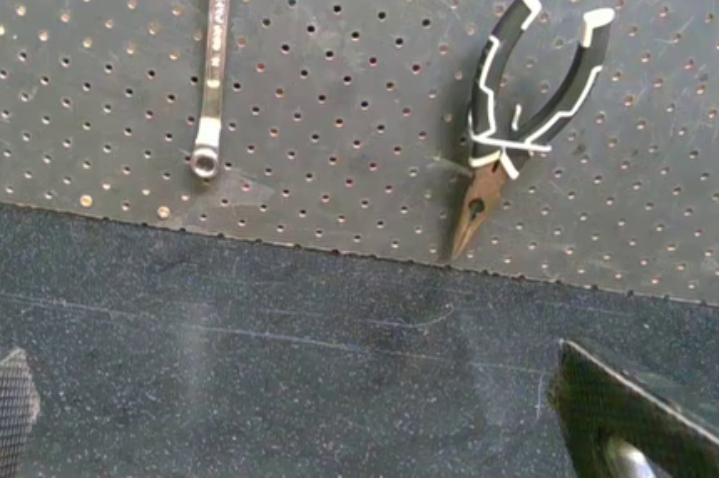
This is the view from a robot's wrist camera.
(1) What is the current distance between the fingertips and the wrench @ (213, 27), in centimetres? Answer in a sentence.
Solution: The separation between the fingertips and the wrench @ (213, 27) measures 24.7 cm.
